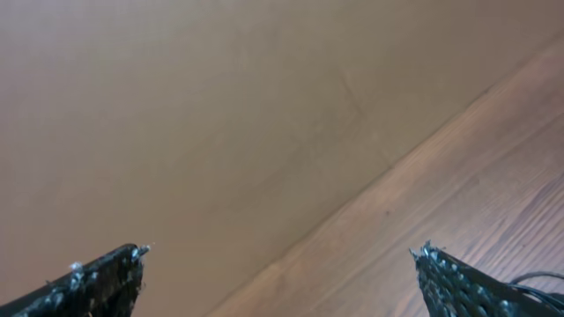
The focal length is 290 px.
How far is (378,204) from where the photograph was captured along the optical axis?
0.661 metres

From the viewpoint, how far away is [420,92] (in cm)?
65.3

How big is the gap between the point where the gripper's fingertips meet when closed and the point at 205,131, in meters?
0.469

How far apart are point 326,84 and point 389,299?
1.380 feet

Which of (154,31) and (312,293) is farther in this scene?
(312,293)

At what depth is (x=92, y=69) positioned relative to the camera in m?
0.434

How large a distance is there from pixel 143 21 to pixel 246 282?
609mm

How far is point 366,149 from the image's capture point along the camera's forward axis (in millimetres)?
673

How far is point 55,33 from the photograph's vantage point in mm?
402

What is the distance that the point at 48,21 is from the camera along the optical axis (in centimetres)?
39.3

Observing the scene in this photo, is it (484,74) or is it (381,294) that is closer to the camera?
(381,294)

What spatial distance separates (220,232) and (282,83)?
13.97 inches

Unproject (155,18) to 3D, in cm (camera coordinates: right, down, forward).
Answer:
(-19.4, -21.3, 43.2)

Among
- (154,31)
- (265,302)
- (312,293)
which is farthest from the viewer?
(265,302)

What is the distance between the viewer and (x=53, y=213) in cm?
50.9

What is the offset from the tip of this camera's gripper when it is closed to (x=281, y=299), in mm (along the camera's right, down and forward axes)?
(-2, 279, 538)

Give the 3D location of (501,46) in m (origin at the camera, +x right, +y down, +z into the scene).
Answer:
(0.518, -0.267, 0.670)

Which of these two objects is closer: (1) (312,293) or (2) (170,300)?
(1) (312,293)

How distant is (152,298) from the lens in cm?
66.4

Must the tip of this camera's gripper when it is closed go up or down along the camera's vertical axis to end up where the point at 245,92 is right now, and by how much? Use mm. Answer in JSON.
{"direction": "up", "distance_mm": 155}

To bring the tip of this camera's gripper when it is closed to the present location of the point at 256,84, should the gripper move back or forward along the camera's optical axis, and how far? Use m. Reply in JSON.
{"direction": "forward", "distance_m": 0.430}

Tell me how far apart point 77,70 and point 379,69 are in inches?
21.25

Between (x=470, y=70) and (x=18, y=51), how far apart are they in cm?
85.9

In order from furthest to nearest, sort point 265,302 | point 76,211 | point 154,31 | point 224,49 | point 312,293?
point 265,302 > point 312,293 > point 76,211 > point 224,49 > point 154,31

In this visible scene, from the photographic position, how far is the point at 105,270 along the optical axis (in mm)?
76

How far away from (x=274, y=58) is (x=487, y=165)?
1.569ft

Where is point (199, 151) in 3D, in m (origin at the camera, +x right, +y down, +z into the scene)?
(-0.159, -0.014, 0.546)
